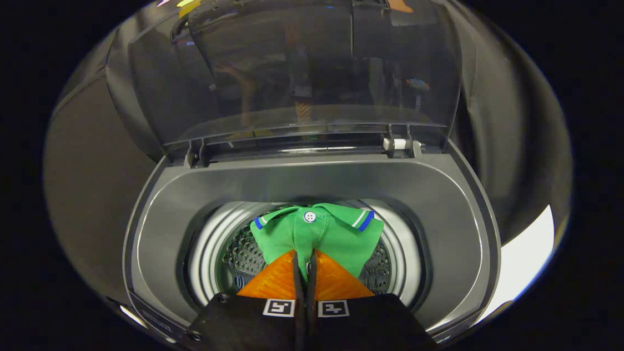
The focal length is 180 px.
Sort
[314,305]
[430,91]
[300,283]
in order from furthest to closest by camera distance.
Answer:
[430,91], [300,283], [314,305]

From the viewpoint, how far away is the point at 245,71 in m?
0.122

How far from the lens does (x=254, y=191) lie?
18.1 centimetres

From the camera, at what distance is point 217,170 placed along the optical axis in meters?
0.157

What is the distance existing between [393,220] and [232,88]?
0.730 feet

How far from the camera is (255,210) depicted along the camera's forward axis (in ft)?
0.666

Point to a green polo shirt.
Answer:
[319,232]

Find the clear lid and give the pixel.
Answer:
(294, 60)

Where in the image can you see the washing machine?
(310, 188)

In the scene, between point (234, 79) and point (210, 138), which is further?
point (210, 138)

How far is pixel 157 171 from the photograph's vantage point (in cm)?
15.1

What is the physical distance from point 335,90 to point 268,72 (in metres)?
0.059

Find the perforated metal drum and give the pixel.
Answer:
(238, 258)

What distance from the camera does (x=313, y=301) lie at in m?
0.071

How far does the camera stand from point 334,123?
15.9cm

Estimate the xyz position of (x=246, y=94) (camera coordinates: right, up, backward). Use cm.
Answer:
(-5.7, 8.2, -13.8)

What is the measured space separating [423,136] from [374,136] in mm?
53

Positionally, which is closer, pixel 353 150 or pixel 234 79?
pixel 234 79

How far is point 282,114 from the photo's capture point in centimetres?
15.4

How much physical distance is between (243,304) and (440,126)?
0.727 feet

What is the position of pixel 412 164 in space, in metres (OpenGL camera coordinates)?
(0.088, 0.011, -0.142)
